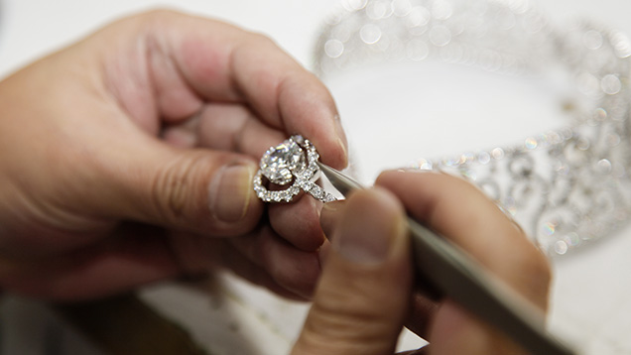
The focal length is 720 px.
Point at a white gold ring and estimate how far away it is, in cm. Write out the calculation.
Location: (290, 172)
Endpoints: (254, 177), (318, 167)
Span in the image = √((318 - 254)² + (177 - 167)²) = 65 px
Real span ≈ 1.5 cm
Distance = focal length × real span / span in the image = 720 × 1.5 / 65 = 16.6 cm
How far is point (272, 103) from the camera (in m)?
0.186
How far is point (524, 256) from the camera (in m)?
0.122
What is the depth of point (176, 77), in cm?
20.6
